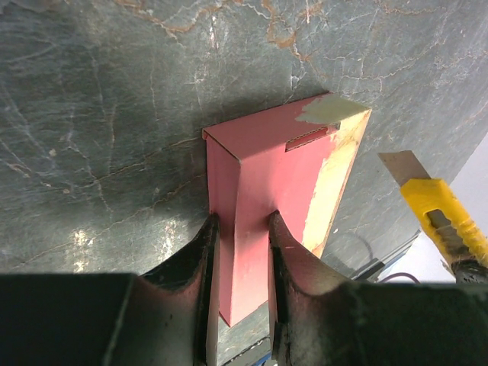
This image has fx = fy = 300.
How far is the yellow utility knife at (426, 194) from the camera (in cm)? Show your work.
Physical size ≈ 6.1 cm
Endpoints: (396, 153), (473, 259)
Size in pixels = √((473 - 396)² + (259 - 153)²) = 131 px
Depth = focal length · physical size / size in pixels = 300 · 6.1 / 131 = 14.0 cm
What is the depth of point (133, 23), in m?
0.082
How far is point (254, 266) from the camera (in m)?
0.160
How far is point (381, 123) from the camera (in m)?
0.225
